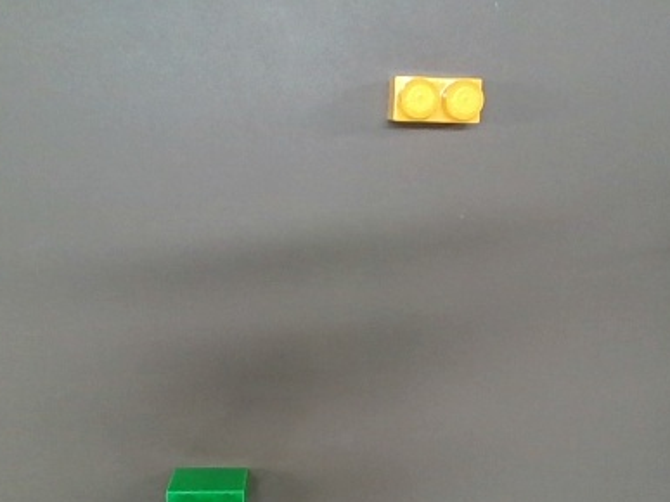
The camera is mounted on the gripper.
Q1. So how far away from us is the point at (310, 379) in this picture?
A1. 55.1 centimetres

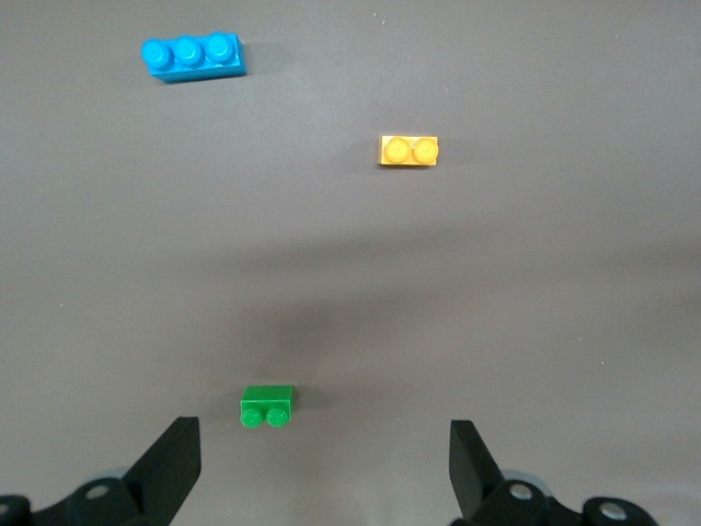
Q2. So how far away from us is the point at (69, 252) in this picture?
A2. 50.7 centimetres

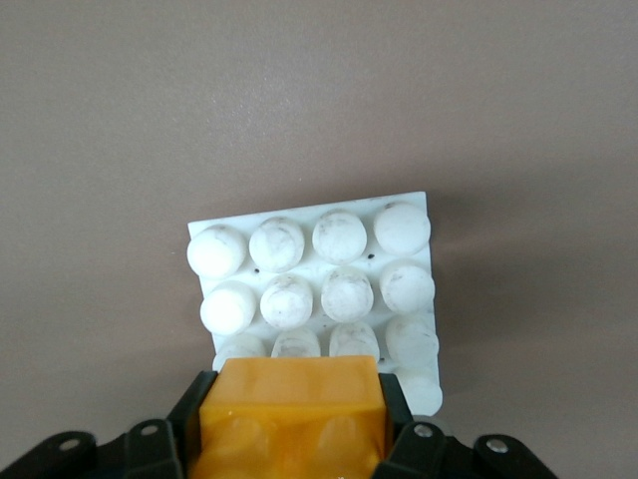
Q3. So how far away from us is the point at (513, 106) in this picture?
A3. 19.9 centimetres

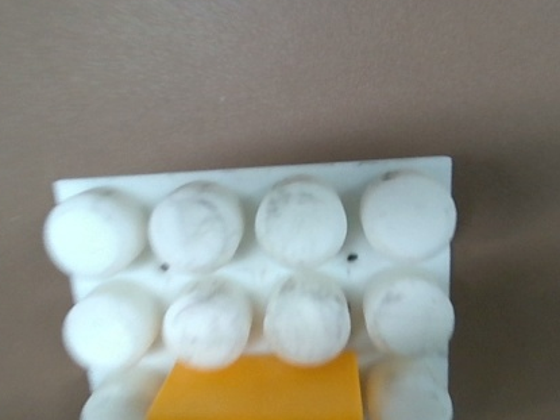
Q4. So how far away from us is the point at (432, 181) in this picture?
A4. 15.4 centimetres

